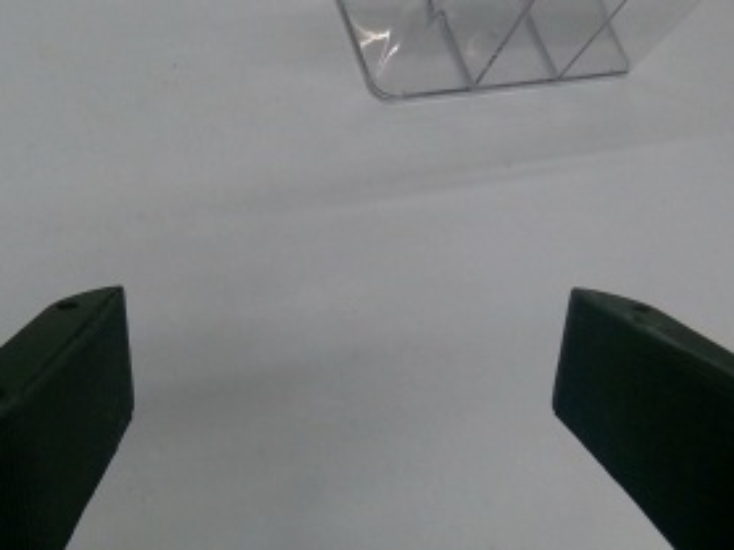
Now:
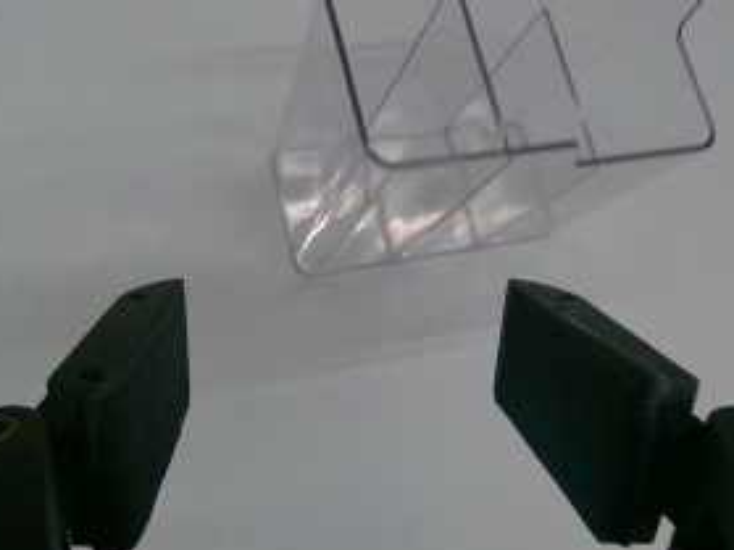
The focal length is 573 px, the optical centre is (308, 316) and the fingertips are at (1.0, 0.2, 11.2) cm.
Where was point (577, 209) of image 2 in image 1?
[648, 38]
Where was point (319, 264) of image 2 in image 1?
[396, 88]
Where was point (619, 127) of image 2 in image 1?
out of view
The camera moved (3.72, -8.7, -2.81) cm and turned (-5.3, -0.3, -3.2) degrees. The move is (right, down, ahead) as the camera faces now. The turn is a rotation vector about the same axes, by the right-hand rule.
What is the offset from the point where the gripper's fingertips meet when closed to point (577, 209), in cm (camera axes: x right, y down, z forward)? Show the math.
Same point in image 1: (648, 38)
Lens distortion: small
Without the rotation = (648, 38) rotated by (5.3, 0.3, 3.2) degrees = (687, -11)
Disparity in y = -11 − 209 = -220 px
Pixels from centre = -11 − 316 = -327 px
Depth = (focal length × move down − pixels from centre × move ahead) ÷ disparity = (573 × (-8.7) − (-327) × (-2.81)) ÷ (-220) = (-4985.1 − 918.87) ÷ (-220) = -5903.97 ÷ (-220) = 26.8 cm
Right of the camera = (x − centre x) × depth ÷ focal length = (577 − 308) × 26.8 ÷ 573 = 12.6 cm
Down from the camera = (y − centre y) × depth ÷ focal length = (209 − 316) × 26.8 ÷ 573 = -5.0 cm
From the fingertips = (right, down, depth) − fingertips = (12.6, -5.0, 26.8) − (1.0, 0.2, 11.2) = (11.6, -5.2, 15.6) cm
If I closed now, would that point be between the fingertips? no
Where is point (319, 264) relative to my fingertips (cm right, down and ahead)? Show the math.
Same point in image 1: (396, 88)
Lens distortion: small
Without the rotation = (396, 88) rotated by (5.3, 0.3, 3.2) degrees = (418, 30)
Disparity in y = 30 − 264 = -234 px
Pixels from centre = 30 − 316 = -286 px
Depth = (focal length × move down − pixels from centre × move ahead) ÷ disparity = (573 × (-8.7) − (-286) × (-2.81)) ÷ (-234) = (-4985.1 − 803.66) ÷ (-234) = -5788.76 ÷ (-234) = 24.7 cm
Right of the camera = (x − centre x) × depth ÷ focal length = (319 − 308) × 24.7 ÷ 573 = 0.5 cm
Down from the camera = (y − centre y) × depth ÷ focal length = (264 − 316) × 24.7 ÷ 573 = -2.2 cm
From the fingertips = (right, down, depth) − fingertips = (0.5, -2.2, 24.7) − (1.0, 0.2, 11.2) = (-0.5, -2.4, 13.5) cm
If I closed now, would that point be between the fingertips? no
